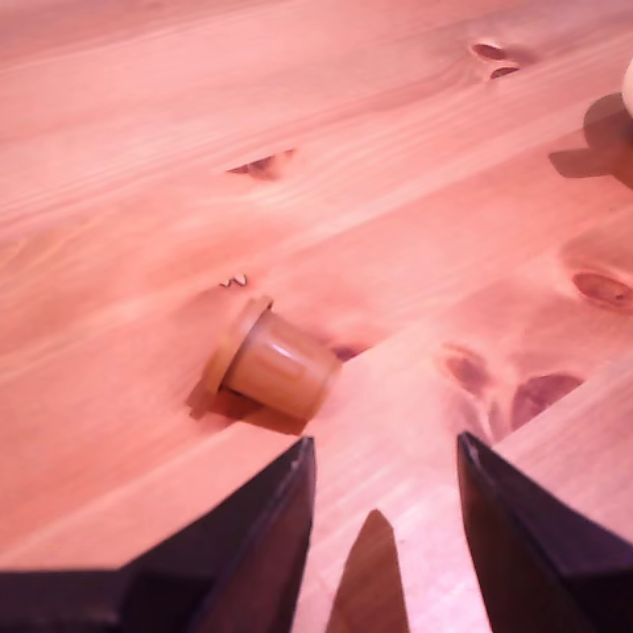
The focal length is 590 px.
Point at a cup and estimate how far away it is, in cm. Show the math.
Position in the image: (267, 361)
Endpoints: (224, 336), (326, 392)
Apparent size = √((326 − 224)² + (392 − 336)²) = 116 px
Real size ≈ 3.1 cm
Depth = focal length × real size / apparent size = 590 × 3.1 / 116 = 15.8 cm
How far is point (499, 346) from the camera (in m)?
0.198
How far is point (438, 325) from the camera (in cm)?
19.9
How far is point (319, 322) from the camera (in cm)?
19.3
